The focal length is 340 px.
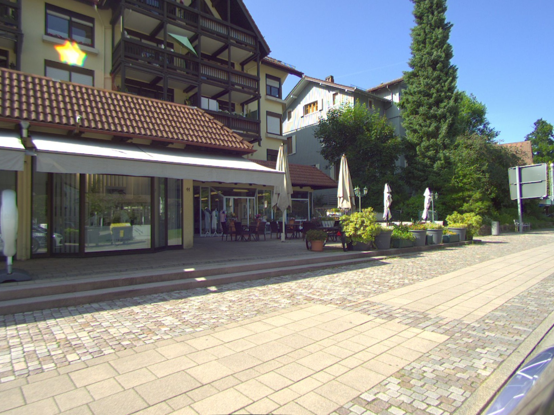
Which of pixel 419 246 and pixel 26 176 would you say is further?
pixel 419 246

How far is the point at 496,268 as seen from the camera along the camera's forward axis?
30.0 feet

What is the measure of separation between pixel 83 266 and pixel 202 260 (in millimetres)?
2666

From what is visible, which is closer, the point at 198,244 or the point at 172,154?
the point at 172,154

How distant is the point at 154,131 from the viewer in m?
8.89

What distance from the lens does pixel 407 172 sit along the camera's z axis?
2506 centimetres

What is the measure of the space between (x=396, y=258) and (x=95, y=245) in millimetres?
8783

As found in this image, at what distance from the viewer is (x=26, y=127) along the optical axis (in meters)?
6.86

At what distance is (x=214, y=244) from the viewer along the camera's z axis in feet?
44.1

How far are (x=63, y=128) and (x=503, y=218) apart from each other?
90.8 ft

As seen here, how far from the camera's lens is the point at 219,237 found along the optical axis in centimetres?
1805

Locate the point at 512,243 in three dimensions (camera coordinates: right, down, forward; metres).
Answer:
(10.29, 1.53, 15.92)

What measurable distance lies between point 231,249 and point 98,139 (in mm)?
5241

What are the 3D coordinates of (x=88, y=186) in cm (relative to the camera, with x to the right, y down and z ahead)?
(-528, -57, 925)

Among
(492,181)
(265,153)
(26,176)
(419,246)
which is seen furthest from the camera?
(492,181)

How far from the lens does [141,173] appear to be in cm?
689

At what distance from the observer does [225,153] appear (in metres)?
11.0

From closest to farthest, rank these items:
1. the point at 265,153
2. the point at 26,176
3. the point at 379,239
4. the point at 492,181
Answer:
1. the point at 26,176
2. the point at 379,239
3. the point at 265,153
4. the point at 492,181

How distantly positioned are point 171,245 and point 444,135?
803 inches

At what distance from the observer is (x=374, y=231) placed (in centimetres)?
1110

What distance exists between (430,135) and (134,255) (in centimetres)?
2234

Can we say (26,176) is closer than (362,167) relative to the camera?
Yes

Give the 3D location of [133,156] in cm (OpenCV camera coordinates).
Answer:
(-303, -103, 702)
